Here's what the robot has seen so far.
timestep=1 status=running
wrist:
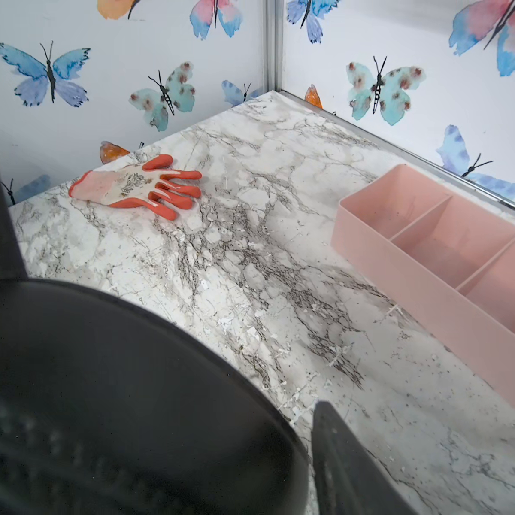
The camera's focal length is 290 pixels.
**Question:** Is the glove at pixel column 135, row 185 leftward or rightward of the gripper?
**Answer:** Left

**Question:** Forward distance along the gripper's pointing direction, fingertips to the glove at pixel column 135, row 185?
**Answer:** ~41.2cm

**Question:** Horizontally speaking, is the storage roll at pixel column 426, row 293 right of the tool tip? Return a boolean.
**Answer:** True

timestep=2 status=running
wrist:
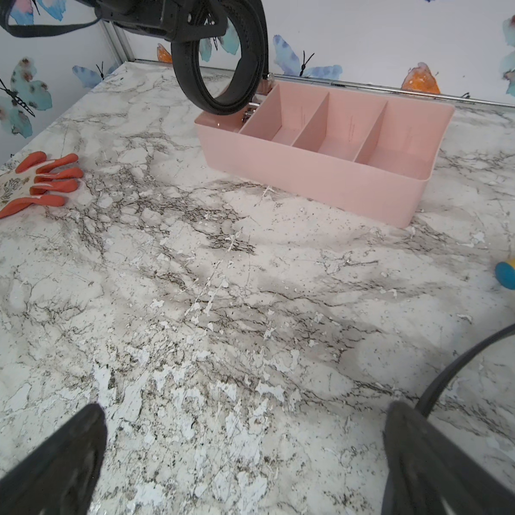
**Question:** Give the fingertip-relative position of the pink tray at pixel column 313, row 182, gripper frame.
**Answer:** Right by 8.8cm, up by 0.7cm and forward by 28.2cm

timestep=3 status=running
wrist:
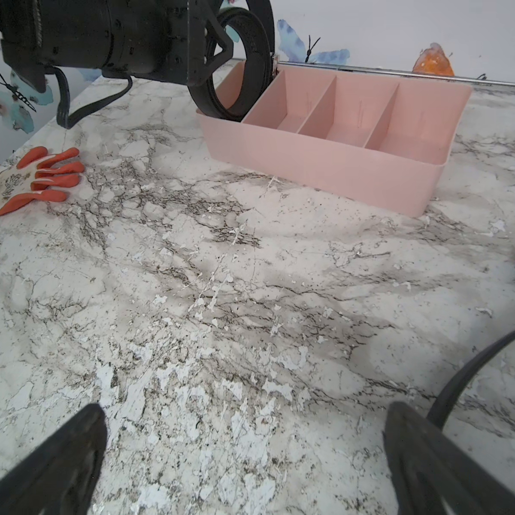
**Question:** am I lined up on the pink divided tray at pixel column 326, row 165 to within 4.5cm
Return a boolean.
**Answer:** False

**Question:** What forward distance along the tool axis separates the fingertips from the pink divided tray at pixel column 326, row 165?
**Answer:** ~26.4cm

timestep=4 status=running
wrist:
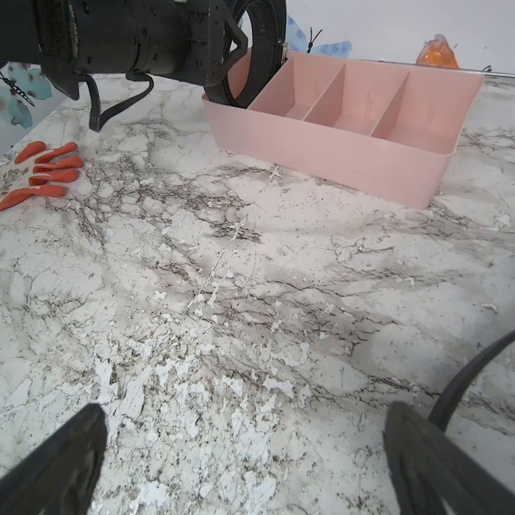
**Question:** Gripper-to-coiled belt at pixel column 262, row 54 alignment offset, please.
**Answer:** Right by 2.7cm and up by 13.5cm

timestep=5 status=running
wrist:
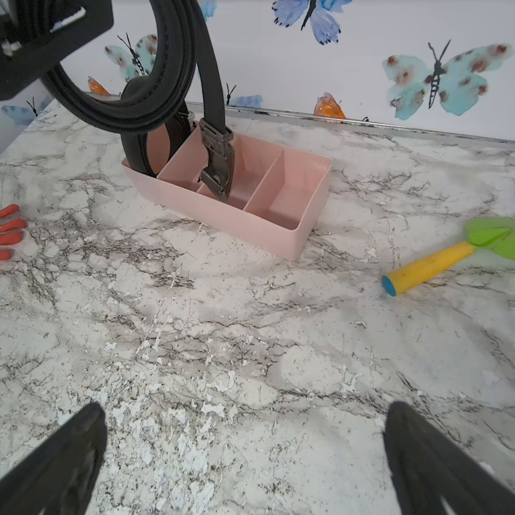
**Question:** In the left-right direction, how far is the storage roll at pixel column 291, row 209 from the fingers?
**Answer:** Right by 7.7cm

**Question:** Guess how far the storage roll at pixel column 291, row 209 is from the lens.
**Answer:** ~42.5cm

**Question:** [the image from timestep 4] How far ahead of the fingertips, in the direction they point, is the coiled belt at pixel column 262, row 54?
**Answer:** ~34.7cm

